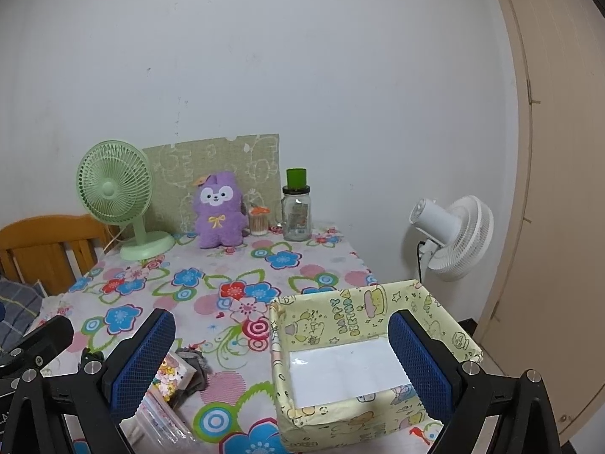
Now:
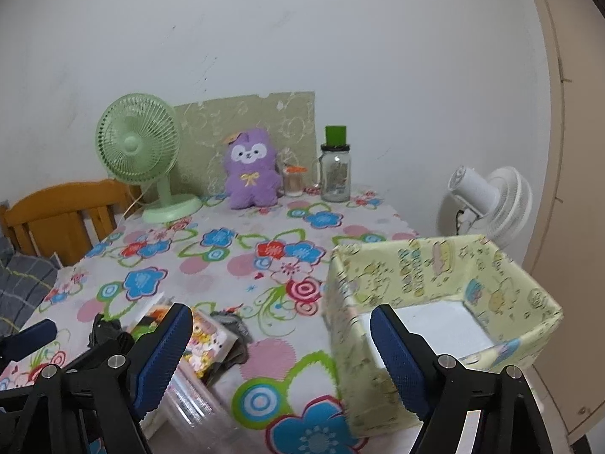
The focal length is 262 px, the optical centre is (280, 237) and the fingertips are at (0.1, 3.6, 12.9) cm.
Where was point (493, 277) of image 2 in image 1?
[424, 319]
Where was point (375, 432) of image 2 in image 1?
[304, 448]
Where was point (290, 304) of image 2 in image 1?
[244, 341]
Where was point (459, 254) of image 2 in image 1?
[393, 299]
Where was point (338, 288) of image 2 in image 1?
[270, 335]
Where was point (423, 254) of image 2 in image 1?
[355, 301]
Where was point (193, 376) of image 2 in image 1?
[161, 400]
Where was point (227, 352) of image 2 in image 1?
[188, 382]
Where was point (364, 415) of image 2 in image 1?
[285, 435]
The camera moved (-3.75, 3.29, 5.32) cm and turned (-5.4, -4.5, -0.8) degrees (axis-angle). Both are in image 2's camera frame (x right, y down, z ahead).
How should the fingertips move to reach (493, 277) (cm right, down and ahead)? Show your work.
Match in image 1: (424, 319)
Lens distortion: too large to triangulate
Depth by eye ~ 21.1 cm
Right of the camera ~ 23.0 cm
Down from the camera ~ 4.4 cm
Offset = (right, down, depth) - fingertips = (23.0, 4.4, 21.1) - (0.1, 3.6, 12.9) = (22.9, 0.8, 8.2) cm
Between the fingers? no
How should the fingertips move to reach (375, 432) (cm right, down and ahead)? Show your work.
Match in image 1: (304, 448)
Lens distortion: too large to triangulate
Depth by eye ~ 14.3 cm
Right of the camera ~ 6.9 cm
Down from the camera ~ 14.3 cm
Offset = (right, down, depth) - fingertips = (6.9, 14.3, 14.3) - (0.1, 3.6, 12.9) = (6.8, 10.7, 1.4) cm
Between the fingers? no
